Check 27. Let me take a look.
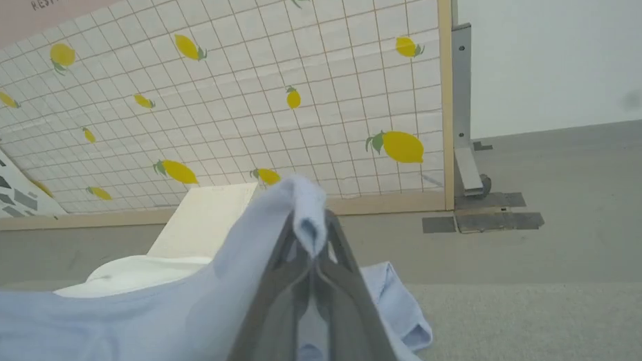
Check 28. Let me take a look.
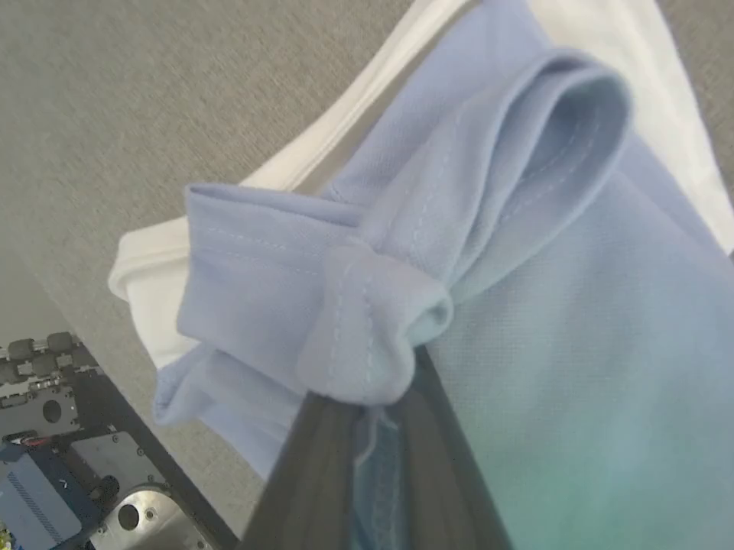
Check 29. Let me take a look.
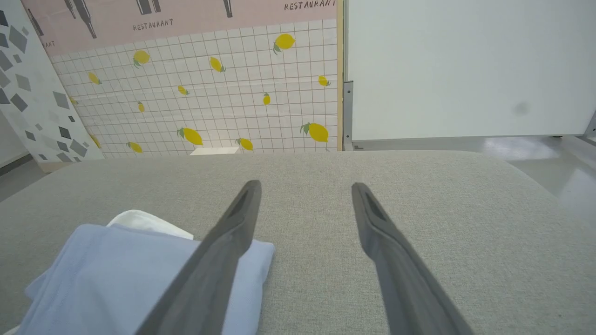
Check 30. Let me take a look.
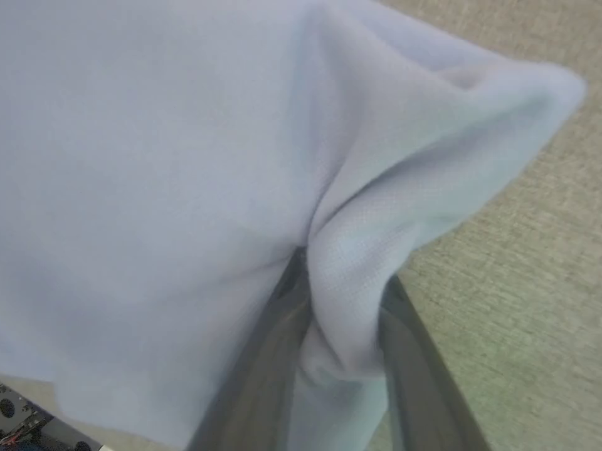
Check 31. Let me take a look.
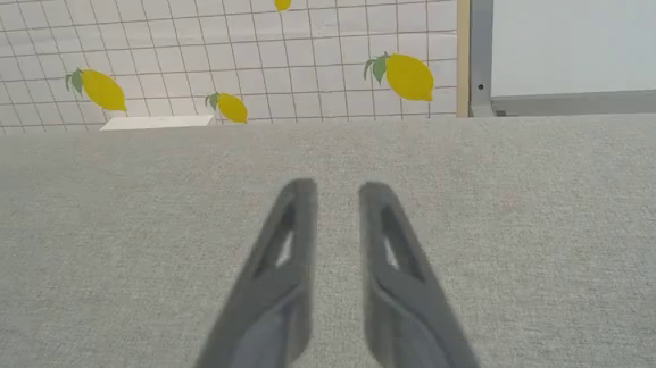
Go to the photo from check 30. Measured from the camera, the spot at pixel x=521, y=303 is 78 mm away.
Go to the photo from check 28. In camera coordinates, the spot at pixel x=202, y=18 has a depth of 143 mm.
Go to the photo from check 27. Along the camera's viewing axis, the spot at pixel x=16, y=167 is 1056 mm out.
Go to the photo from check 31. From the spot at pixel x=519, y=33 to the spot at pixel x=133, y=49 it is 747 mm.
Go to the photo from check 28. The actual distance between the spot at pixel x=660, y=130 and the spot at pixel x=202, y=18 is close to 169 mm.
